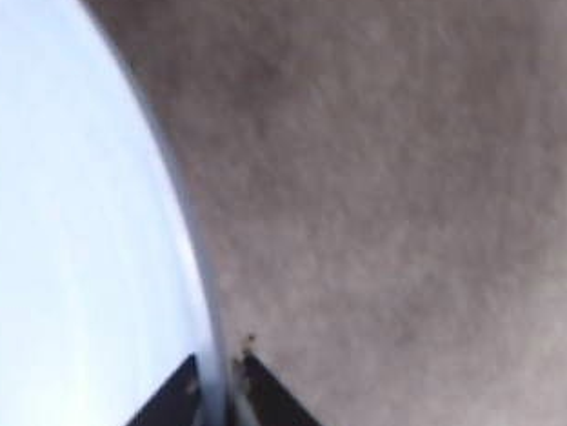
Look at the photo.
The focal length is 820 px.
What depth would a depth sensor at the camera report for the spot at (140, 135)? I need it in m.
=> approximately 0.114 m
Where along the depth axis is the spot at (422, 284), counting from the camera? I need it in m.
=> approximately 0.221 m
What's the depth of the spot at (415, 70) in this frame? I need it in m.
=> approximately 0.222 m
